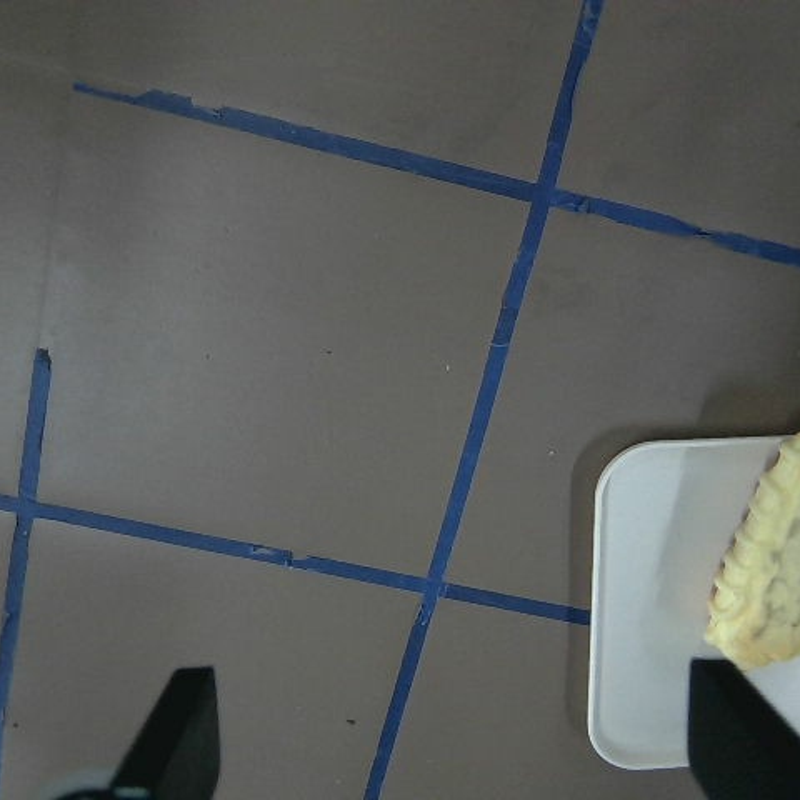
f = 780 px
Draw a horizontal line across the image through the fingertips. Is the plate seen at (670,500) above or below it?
above

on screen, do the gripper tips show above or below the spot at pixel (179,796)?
above

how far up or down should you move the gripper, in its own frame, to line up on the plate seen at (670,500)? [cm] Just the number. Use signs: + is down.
3.5

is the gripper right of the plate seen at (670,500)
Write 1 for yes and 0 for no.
0

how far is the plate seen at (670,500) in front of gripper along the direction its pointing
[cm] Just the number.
29.8

